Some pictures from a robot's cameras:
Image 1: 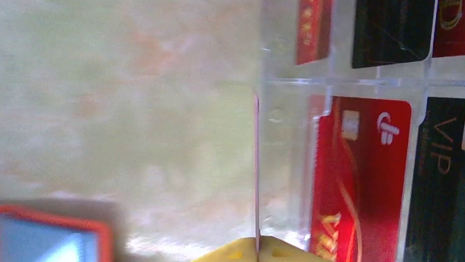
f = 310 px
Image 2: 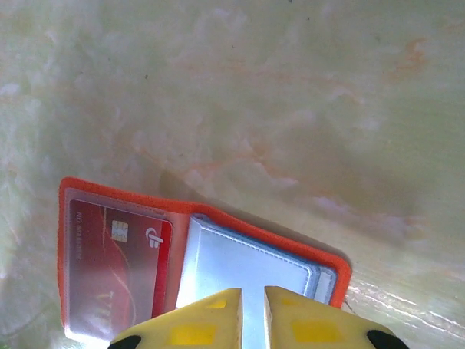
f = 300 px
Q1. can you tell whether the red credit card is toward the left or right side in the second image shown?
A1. left

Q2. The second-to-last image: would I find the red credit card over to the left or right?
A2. right

